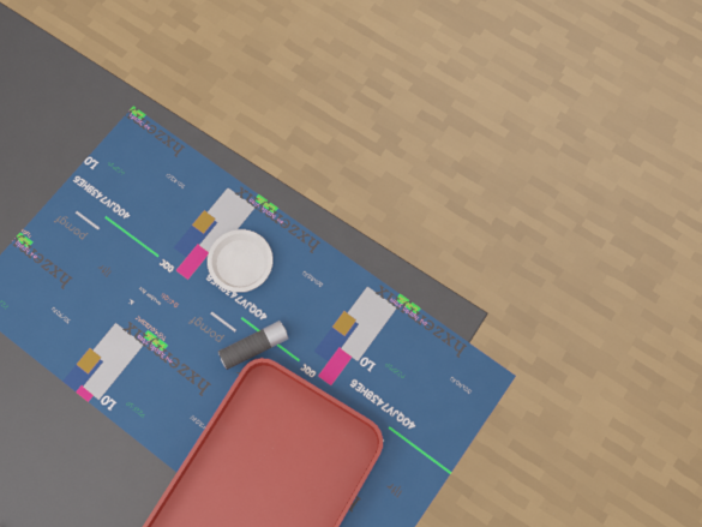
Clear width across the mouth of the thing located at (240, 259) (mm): 59
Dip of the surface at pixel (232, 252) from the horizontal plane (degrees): 0
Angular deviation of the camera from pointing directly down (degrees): 16
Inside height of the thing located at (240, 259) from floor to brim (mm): 9
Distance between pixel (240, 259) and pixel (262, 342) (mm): 97
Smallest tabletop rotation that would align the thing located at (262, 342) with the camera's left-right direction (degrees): 28
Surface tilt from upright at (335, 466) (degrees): 90
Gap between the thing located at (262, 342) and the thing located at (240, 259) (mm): 42
